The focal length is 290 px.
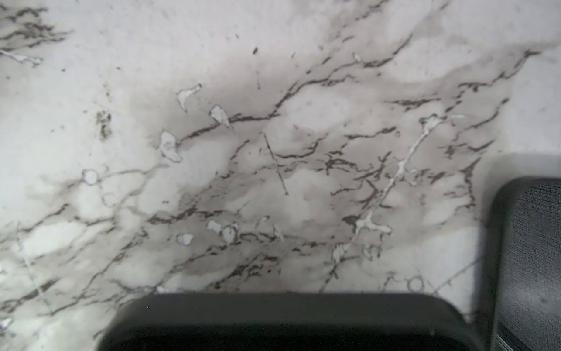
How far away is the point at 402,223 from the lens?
9.6 cm

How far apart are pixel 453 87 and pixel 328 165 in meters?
0.047

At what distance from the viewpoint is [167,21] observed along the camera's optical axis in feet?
0.308

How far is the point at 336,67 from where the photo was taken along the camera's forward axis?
94 mm

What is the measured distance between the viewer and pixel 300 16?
0.305 ft

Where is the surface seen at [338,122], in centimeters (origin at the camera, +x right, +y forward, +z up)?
(1.9, 9.5, 1.6)

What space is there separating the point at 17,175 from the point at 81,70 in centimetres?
3.8

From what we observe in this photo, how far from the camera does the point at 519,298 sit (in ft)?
0.295

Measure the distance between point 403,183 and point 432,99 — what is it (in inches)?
1.07

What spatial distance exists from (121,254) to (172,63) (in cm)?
6.0

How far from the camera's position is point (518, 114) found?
0.093 metres

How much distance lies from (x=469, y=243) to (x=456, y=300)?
0.018m

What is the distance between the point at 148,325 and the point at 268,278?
36mm

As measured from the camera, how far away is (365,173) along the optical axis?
95 millimetres

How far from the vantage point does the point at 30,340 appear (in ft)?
0.330

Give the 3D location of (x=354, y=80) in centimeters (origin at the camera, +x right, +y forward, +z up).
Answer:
(2.4, 9.4, 2.9)

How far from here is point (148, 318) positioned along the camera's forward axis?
3.32 inches

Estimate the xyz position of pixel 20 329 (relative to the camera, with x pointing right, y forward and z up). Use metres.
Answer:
(-0.085, 0.101, -0.047)
